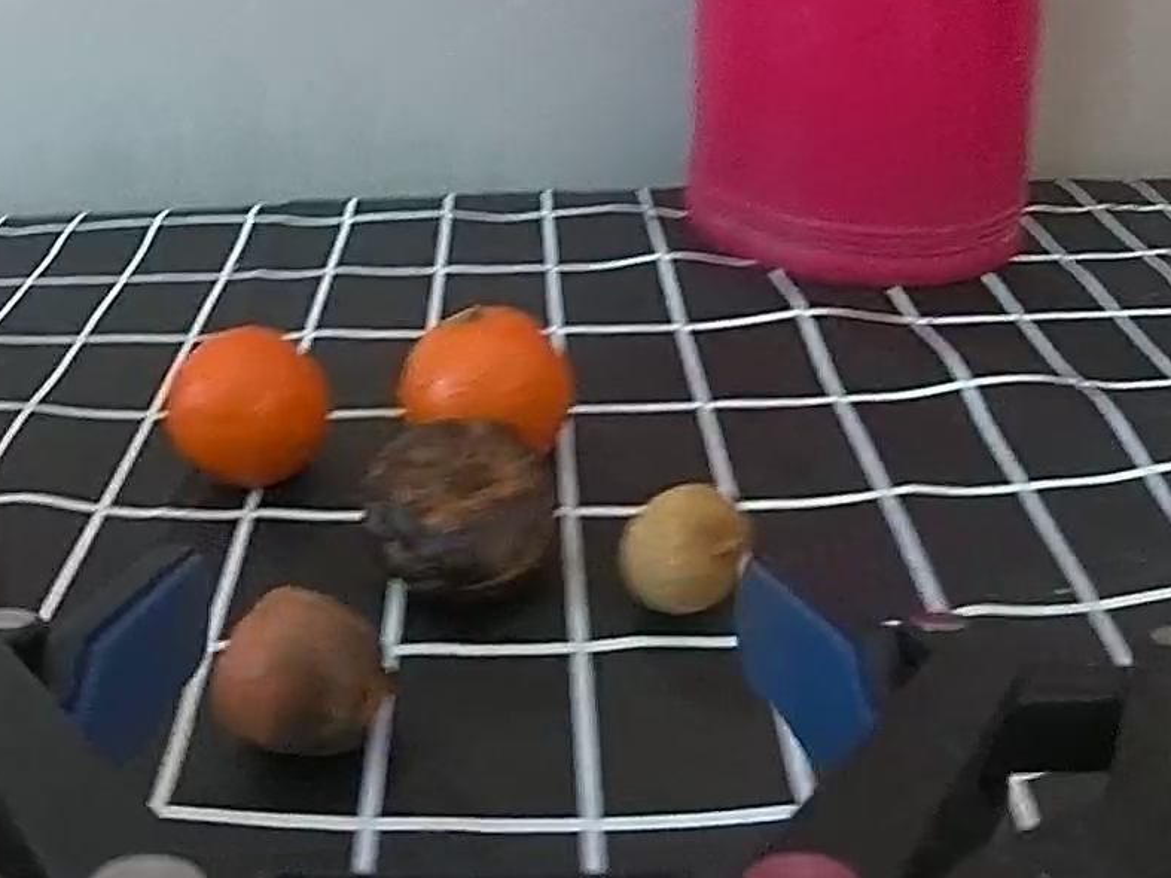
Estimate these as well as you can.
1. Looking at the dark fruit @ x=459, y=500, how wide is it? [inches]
1.5 inches
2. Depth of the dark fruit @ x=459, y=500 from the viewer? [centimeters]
22.7 centimeters
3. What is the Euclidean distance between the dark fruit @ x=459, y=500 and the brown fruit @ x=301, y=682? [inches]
2.3 inches
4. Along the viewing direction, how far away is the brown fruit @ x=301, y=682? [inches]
7.1 inches
